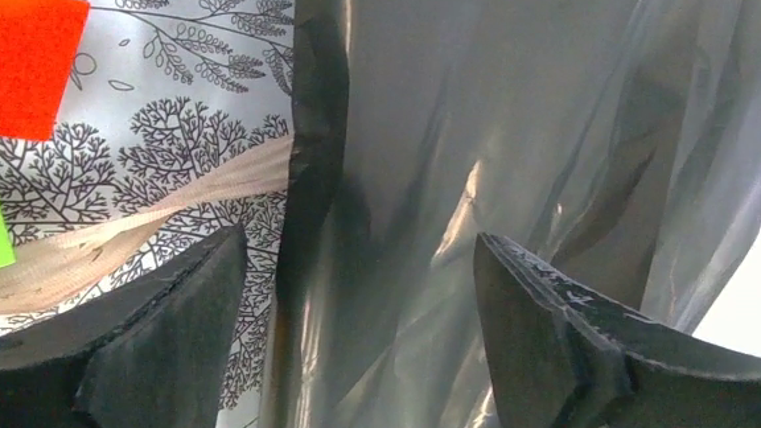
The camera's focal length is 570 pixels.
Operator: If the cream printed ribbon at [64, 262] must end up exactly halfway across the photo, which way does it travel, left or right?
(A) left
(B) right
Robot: B
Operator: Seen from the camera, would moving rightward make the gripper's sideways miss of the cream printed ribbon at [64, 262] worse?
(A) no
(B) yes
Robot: B
